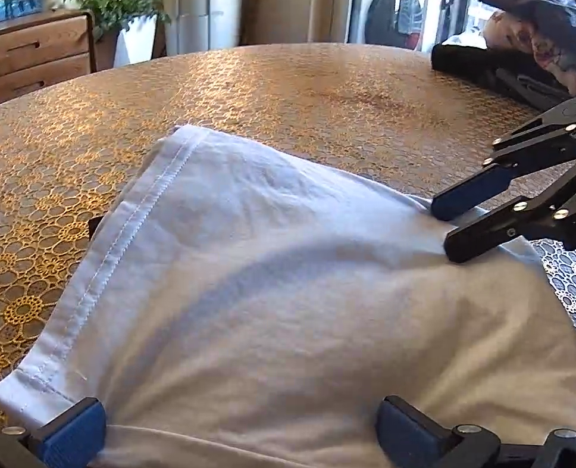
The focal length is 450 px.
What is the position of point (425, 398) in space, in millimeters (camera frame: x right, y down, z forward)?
(51, 58, 148)

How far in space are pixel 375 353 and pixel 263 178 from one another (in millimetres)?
112

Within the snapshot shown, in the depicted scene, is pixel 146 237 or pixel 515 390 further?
pixel 146 237

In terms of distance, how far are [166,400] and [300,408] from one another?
45 millimetres

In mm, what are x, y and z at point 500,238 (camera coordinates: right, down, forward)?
(112, -1, 215)

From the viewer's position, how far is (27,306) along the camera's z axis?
0.173 metres

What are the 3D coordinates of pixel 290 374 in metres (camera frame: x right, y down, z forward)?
(0.001, 0.047, 0.146)

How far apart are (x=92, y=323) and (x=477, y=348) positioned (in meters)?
0.155

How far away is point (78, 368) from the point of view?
0.143 meters

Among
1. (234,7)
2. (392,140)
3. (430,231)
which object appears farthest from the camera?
(234,7)

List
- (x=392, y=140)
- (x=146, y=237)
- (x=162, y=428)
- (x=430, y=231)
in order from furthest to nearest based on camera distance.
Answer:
1. (x=392, y=140)
2. (x=430, y=231)
3. (x=146, y=237)
4. (x=162, y=428)

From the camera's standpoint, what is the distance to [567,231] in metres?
0.186

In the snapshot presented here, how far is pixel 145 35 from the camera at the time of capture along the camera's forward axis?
5.074ft

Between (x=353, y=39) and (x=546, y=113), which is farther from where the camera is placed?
(x=353, y=39)

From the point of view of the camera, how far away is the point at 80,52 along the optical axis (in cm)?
134.3

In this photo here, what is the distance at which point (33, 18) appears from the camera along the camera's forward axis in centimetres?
124.4

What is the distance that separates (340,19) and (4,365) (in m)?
1.812

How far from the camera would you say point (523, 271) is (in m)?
0.204

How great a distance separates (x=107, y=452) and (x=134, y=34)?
5.466 ft

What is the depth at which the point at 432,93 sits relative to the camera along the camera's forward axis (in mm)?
558

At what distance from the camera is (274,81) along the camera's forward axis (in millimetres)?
492

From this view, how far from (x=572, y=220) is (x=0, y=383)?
25.3 cm

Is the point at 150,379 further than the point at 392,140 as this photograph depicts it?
No
